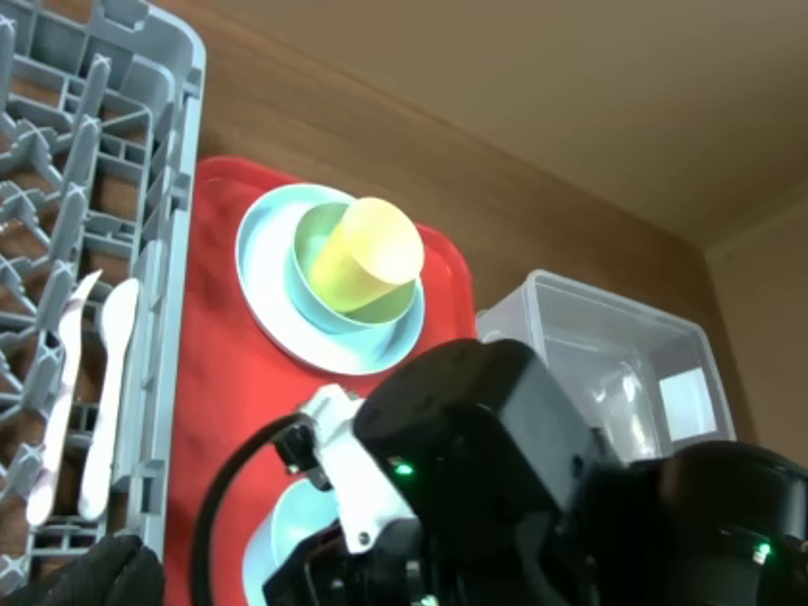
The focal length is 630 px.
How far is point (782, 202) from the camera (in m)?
0.979
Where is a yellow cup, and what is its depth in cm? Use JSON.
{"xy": [372, 256], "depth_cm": 48.4}
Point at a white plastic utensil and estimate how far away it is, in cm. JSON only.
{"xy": [124, 299], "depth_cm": 40.2}
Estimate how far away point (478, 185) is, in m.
0.760
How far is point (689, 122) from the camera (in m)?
0.811
